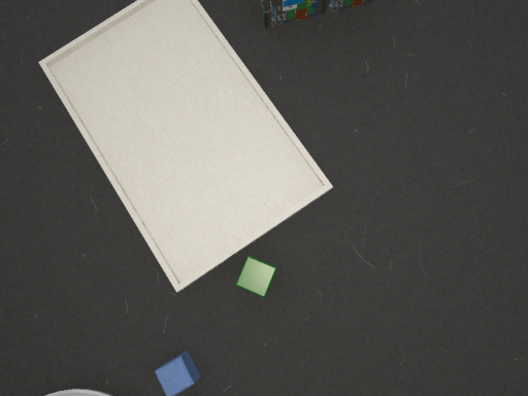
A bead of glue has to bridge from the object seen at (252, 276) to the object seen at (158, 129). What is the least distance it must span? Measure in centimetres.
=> 1.0
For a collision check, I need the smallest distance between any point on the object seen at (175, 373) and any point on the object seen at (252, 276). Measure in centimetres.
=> 7.9
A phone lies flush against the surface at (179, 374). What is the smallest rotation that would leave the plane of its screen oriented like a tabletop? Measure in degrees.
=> 1
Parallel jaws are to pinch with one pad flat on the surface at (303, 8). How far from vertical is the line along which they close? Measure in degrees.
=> 90
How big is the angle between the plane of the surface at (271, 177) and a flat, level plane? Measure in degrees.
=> 0
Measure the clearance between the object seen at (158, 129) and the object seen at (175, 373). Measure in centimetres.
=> 5.5
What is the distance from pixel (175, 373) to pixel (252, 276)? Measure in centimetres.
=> 10.8
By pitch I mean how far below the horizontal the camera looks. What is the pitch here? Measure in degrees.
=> 79
